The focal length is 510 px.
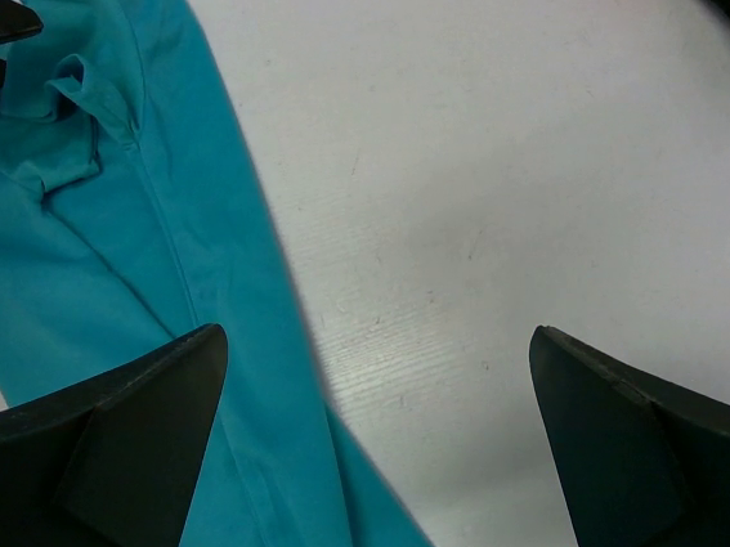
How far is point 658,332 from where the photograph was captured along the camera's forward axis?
29.0 centimetres

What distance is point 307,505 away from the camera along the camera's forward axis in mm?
281

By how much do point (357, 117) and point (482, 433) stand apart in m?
0.22

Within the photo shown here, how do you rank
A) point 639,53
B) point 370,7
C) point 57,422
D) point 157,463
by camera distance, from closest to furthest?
point 57,422
point 157,463
point 639,53
point 370,7

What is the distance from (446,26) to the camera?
0.36 metres

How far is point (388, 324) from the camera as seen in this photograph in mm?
317

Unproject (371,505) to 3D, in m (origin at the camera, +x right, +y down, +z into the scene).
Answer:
(0.004, 0.132, 0.289)

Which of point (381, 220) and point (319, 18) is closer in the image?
point (381, 220)

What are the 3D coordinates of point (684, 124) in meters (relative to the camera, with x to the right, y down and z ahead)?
(0.205, -0.096, 0.316)

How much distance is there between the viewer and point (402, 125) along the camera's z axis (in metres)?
0.35

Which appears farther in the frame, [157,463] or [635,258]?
[635,258]

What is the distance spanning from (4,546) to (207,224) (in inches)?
11.27

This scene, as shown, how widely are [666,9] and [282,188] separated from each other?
0.29 m

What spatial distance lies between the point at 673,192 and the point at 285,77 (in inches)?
10.86

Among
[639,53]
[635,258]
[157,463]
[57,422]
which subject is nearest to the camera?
[57,422]

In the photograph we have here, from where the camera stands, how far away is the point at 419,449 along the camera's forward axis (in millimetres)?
297

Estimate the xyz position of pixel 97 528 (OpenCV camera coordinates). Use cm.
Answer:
(-4.5, 4.2, 8.5)

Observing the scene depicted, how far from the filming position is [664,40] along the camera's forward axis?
1.086 feet

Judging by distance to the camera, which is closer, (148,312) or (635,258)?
(635,258)

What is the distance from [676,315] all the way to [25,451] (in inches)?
12.55

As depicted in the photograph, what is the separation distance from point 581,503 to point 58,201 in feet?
1.29

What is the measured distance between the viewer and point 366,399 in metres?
0.31

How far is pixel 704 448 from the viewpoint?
0.217 feet
